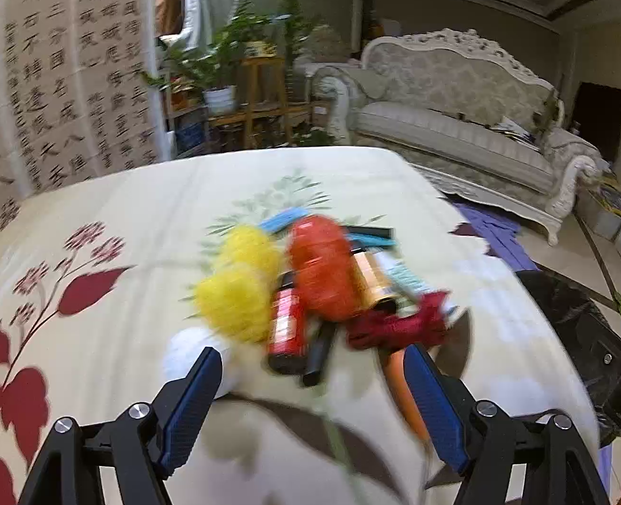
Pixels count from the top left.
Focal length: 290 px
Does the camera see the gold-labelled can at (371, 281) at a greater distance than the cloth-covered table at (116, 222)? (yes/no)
No.

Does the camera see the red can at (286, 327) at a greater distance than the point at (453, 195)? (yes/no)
No.

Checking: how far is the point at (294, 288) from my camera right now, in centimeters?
19.1 cm from the camera.

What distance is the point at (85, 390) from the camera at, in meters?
Somewhere near 0.136 m.

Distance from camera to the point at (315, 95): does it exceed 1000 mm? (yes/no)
Yes.

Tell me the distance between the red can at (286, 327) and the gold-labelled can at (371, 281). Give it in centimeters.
approx 7.0 cm

